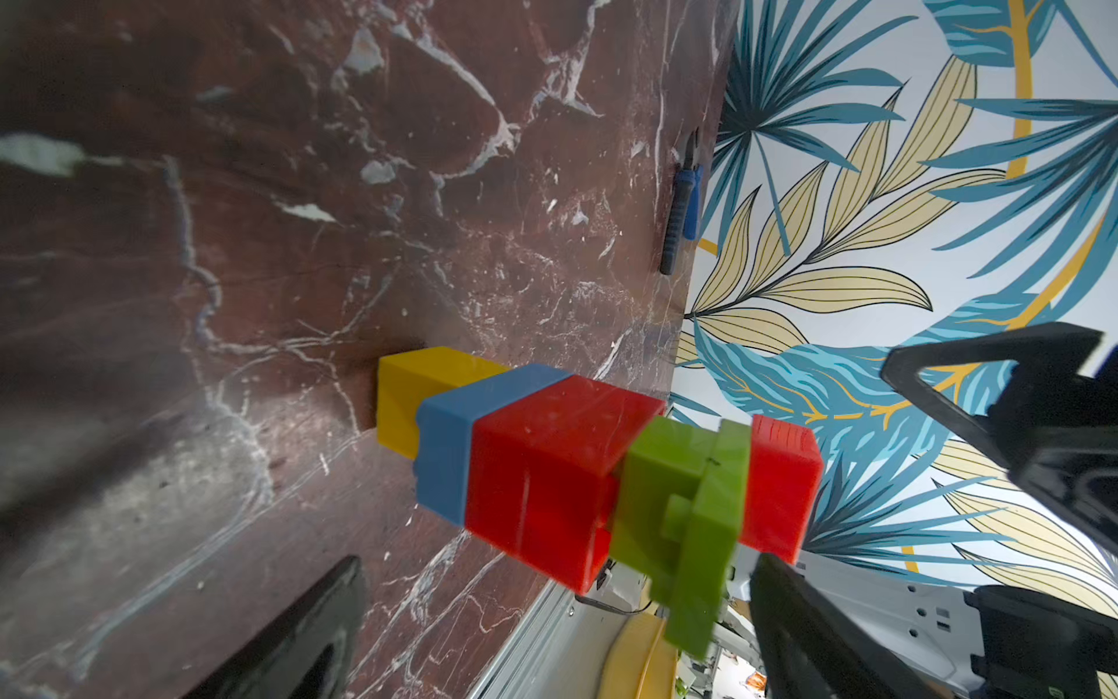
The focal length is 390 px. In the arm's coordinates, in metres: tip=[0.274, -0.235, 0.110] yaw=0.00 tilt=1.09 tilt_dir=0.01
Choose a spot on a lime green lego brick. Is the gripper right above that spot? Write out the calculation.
Lime green lego brick: at (716, 518)
Where the gripper would land: (507, 543)
Offset right in the image ≈ 0.010 m
Offset up in the image ≈ 0.023 m
Image right, in the arm's axes = (cos(yaw), sin(yaw)) = (cos(0.00), sin(0.00)) = (1.000, 0.000)
Image up, in the arm's axes = (-sin(yaw), cos(yaw)) = (0.000, 1.000)
Move = offset right × image right + offset up × image up = 0.010 × (1.000, 0.000) + 0.023 × (0.000, 1.000) = (0.010, 0.023) m
Goal = tip + move = (0.274, -0.235) + (0.010, 0.023) = (0.284, -0.212) m
Length of the move = √(0.010² + 0.023²) = 0.025 m
Lined up (within 0.02 m)? 0.025 ≥ 0.02, so no
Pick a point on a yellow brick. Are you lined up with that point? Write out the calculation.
Yellow brick: at (417, 374)
Where the gripper would land: (507, 543)
Offset right in the image ≈ 0.027 m (as if seen from straight overhead; perspective puts the point's pixel left of the landing spot)
Offset up in the image ≈ 0.019 m
Image right, in the arm's axes = (cos(yaw), sin(yaw)) = (cos(0.00), sin(0.00)) = (1.000, 0.000)
Image up, in the arm's axes = (-sin(yaw), cos(yaw)) = (0.000, 1.000)
Move = offset right × image right + offset up × image up = 0.027 × (1.000, 0.000) + 0.019 × (0.000, 1.000) = (0.027, 0.019) m
Goal = tip + move = (0.274, -0.235) + (0.027, 0.019) = (0.301, -0.216) m
Length of the move = √(0.027² + 0.019²) = 0.033 m
Lined up (within 0.02 m)? 0.033 ≥ 0.02, so no
